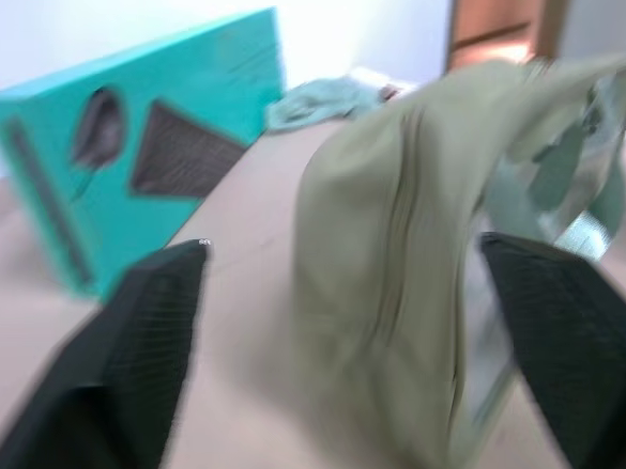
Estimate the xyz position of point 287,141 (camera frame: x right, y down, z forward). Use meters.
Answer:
(-0.034, -0.128, 0.576)

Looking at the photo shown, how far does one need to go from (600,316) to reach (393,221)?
0.259 ft

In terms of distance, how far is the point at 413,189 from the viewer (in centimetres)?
12.7

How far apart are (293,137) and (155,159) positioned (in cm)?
27.2

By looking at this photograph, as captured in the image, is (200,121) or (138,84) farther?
(200,121)

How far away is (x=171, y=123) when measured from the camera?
0.364 m

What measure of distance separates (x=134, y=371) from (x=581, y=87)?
0.624ft

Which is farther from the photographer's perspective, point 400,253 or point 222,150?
point 222,150

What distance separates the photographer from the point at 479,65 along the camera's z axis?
6.52 inches

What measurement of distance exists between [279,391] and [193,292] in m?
0.166

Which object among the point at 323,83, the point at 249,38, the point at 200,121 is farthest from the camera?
the point at 323,83

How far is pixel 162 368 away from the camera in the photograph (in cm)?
7.3

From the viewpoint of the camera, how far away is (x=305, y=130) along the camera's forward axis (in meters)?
0.601

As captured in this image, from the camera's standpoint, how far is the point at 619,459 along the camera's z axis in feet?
0.209

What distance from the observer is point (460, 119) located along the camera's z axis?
124 mm

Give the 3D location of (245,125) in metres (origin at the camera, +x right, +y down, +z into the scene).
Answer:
(-0.084, -0.137, 0.525)

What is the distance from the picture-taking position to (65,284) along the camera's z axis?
31.9 centimetres

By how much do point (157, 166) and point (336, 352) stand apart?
0.818 ft

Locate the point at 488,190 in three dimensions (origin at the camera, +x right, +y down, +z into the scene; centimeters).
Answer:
(5.1, -1.3, 12.2)

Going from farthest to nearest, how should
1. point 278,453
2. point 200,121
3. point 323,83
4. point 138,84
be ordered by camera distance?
1. point 323,83
2. point 200,121
3. point 138,84
4. point 278,453

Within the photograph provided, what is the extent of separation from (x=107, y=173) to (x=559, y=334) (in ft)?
0.969

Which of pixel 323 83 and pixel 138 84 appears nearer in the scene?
pixel 138 84

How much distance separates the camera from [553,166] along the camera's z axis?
18.8 centimetres
